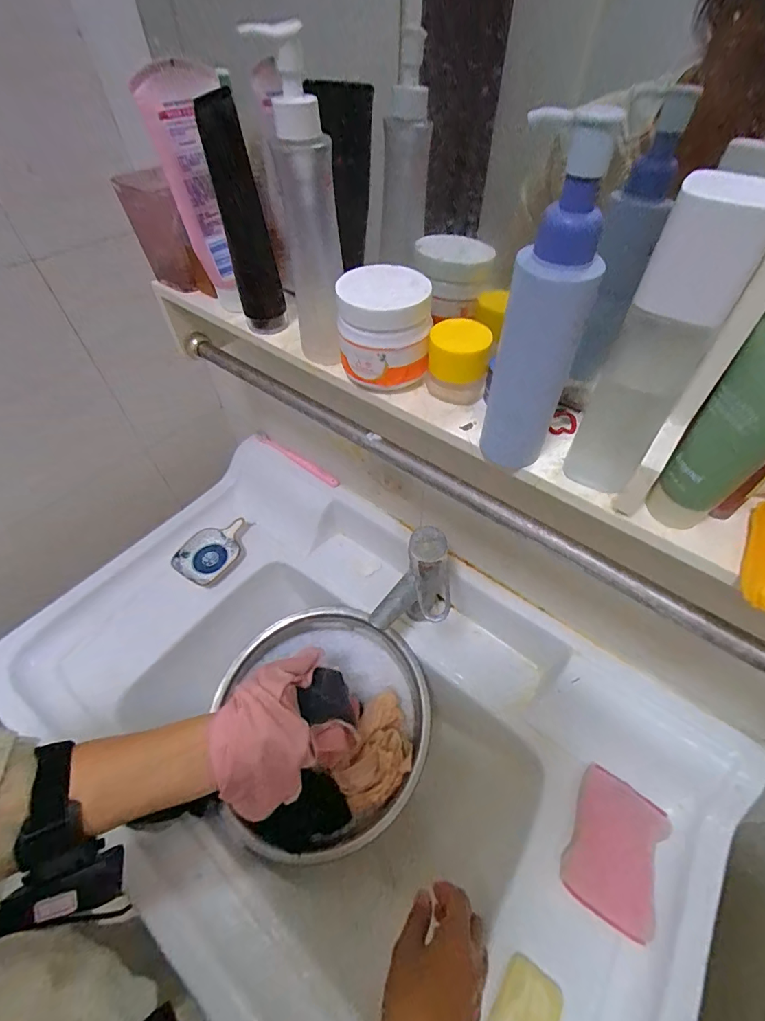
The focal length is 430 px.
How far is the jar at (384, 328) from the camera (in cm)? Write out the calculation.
Endpoints: (383, 264), (383, 393)
Actual size ≈ 9.9 cm
Apparent size = 393 - 264 = 129 px
Distance from the camera = focal length * actual size / apparent size = 430 * 9.9 / 129 = 33.0 cm
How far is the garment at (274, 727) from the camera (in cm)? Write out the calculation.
Endpoints: (223, 802), (350, 726)
Actual size ≈ 14.8 cm
Apparent size = sqrt((350 - 223)^2 + (802 - 726)^2) = 148 px
Distance from the camera = focal length * actual size / apparent size = 430 * 14.8 / 148 = 43.0 cm
